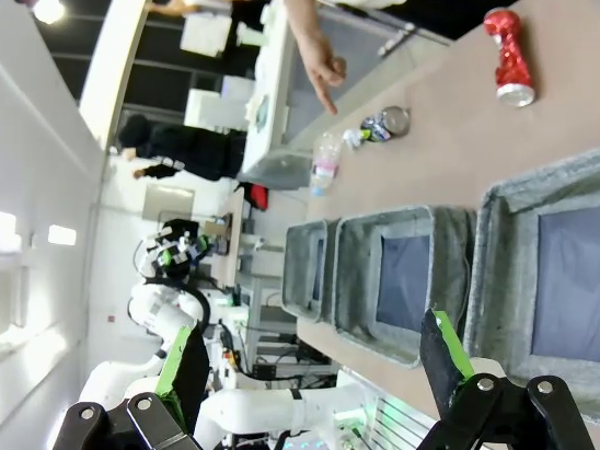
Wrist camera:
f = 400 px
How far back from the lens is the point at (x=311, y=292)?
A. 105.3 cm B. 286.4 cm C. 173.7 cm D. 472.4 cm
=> A
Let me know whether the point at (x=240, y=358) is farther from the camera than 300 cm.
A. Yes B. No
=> B
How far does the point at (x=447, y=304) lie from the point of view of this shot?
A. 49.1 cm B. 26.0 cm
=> A
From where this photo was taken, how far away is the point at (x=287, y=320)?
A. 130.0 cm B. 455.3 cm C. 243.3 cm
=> C
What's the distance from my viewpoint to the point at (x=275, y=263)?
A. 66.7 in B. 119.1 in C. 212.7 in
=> B
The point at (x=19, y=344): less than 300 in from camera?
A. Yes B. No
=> A
